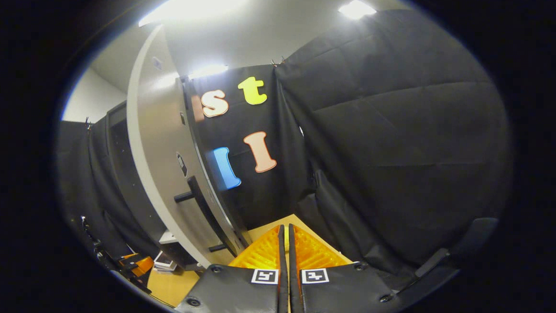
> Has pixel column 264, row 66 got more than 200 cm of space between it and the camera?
nope
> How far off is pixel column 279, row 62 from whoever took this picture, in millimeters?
1169 mm
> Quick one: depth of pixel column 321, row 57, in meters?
0.697 m
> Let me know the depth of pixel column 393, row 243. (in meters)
0.603 m
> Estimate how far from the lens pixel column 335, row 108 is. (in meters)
0.752 m
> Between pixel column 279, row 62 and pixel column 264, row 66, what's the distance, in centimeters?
19.0 cm
